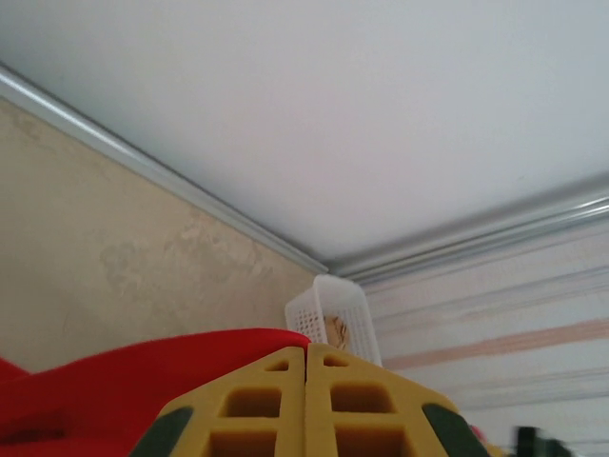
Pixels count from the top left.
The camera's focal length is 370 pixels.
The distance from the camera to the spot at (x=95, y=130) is 0.53 meters.
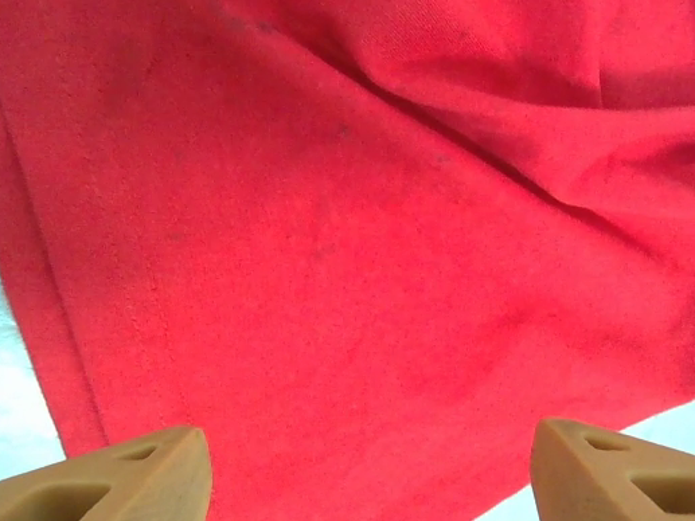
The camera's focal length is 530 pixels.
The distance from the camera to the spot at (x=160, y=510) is 0.08 meters.
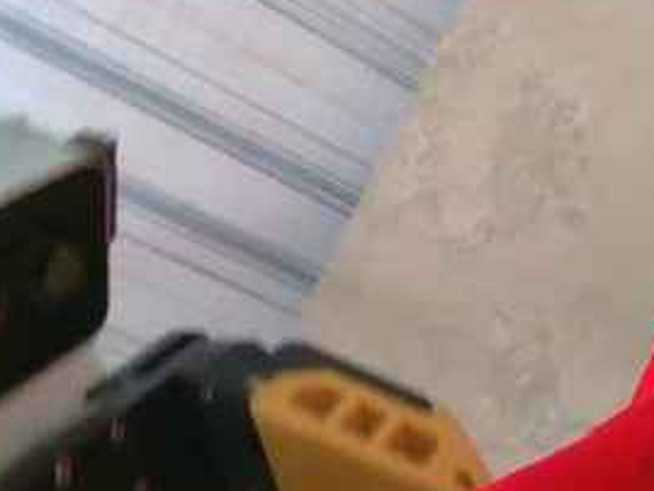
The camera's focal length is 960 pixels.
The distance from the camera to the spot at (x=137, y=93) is 0.74 meters.
